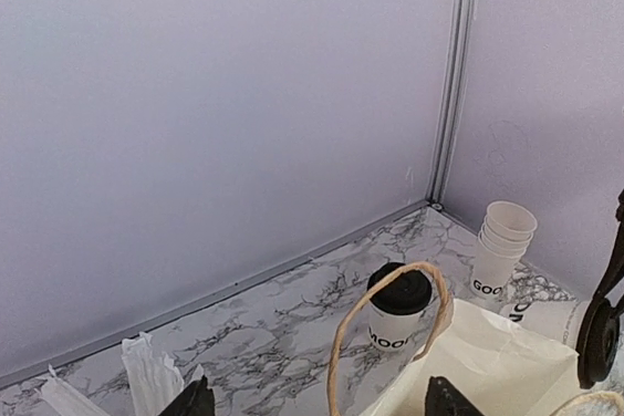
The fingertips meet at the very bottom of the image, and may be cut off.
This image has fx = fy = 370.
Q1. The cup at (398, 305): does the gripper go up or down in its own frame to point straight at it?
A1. down

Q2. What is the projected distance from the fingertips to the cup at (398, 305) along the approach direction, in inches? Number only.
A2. 12.0

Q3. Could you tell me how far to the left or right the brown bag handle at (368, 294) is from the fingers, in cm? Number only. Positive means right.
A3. +6.7

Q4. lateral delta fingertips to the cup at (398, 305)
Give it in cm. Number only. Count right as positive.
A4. +10.6

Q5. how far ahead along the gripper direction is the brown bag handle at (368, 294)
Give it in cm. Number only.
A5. 31.8

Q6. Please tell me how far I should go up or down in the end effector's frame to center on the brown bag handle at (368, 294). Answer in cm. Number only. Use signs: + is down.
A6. +21.4

